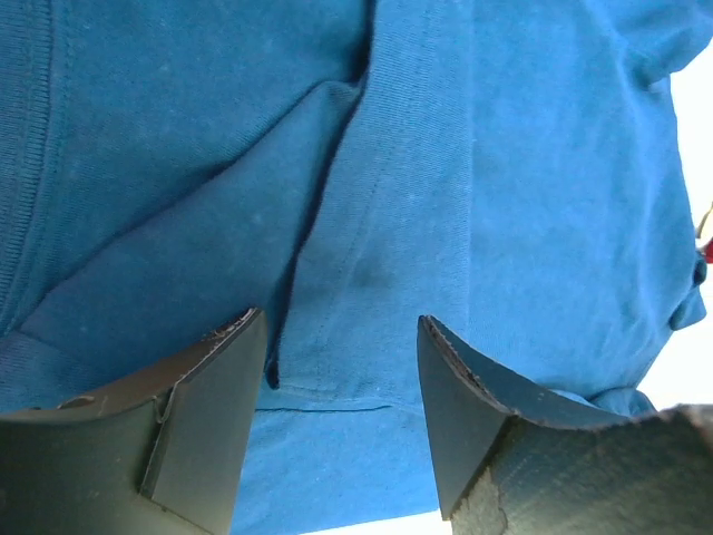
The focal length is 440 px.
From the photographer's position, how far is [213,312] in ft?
0.451

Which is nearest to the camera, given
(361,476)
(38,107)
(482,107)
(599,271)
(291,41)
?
(38,107)

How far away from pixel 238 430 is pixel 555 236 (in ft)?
0.665

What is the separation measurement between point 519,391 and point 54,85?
114mm

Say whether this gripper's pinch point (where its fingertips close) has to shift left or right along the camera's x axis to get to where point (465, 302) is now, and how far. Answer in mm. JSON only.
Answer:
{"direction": "right", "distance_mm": 52}

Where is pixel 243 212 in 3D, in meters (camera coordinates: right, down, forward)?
(-0.033, -0.018, 0.129)

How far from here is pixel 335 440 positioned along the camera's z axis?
0.202 m

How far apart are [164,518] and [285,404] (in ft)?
0.318

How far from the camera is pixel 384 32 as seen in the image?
0.419ft

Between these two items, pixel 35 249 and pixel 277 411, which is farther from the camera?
pixel 277 411

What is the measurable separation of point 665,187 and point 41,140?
1.166ft

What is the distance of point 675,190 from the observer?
311 millimetres

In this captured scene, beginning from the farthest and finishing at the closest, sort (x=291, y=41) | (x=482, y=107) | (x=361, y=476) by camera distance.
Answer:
(x=361, y=476) > (x=482, y=107) > (x=291, y=41)

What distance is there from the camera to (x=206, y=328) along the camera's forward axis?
13.8 cm

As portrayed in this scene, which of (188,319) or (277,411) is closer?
(188,319)

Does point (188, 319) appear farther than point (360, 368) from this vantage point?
No

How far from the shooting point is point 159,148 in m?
0.109

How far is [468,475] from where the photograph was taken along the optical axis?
0.265 ft

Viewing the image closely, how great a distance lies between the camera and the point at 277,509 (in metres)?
0.199

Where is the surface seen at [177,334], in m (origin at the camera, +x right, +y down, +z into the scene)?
(-0.054, 0.019, 0.134)

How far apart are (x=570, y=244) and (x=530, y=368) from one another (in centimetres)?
9.6

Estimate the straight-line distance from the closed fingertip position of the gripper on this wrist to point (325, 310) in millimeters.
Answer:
11

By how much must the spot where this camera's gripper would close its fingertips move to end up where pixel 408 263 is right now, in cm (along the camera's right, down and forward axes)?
(2.6, -2.1, 1.8)

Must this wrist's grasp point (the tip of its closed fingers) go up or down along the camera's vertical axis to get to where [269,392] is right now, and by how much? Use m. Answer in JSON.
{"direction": "down", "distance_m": 0.028}

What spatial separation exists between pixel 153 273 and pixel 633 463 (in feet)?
0.383

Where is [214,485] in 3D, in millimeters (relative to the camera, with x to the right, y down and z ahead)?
(-32, 49, 100)

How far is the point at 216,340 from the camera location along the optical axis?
11.3cm
